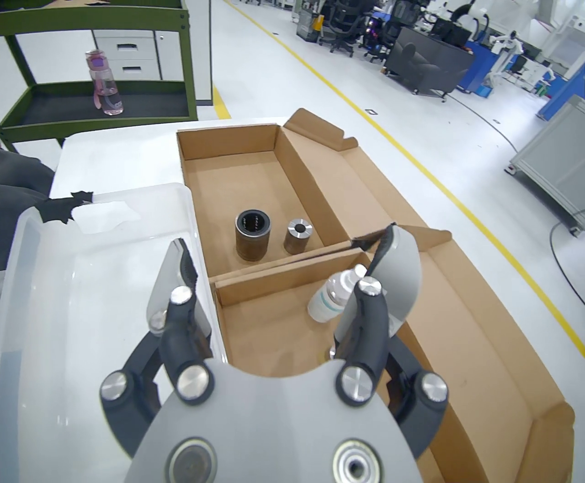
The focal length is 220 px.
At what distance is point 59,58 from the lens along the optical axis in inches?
70.07

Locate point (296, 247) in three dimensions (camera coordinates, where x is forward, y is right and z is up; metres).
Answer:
(0.357, 0.017, -0.024)

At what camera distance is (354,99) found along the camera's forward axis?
234.8 centimetres

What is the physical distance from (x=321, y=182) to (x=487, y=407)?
395 mm

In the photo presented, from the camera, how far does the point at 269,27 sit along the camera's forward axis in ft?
11.407

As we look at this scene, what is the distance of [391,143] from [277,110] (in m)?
1.044

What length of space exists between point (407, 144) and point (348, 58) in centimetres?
233.1

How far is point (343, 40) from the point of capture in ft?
11.014

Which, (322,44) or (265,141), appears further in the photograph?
(322,44)

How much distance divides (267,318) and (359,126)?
2.121 meters

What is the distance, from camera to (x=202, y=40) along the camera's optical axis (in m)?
1.408

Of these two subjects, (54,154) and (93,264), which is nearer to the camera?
(93,264)

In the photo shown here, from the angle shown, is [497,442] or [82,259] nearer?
[497,442]

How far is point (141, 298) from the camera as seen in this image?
30.0 centimetres

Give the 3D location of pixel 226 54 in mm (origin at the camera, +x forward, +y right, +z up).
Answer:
(2419, -682, 2044)

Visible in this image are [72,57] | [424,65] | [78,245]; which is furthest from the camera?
[424,65]

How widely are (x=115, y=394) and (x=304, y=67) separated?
333.1 cm

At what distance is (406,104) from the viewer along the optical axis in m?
2.610

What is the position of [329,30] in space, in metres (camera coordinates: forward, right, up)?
(3.297, 0.698, 3.212)

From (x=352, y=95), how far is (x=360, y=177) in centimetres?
236.6

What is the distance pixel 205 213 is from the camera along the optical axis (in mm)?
394

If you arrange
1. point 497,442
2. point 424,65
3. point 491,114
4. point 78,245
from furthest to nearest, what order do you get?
1. point 491,114
2. point 424,65
3. point 78,245
4. point 497,442

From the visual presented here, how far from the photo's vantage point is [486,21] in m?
2.415
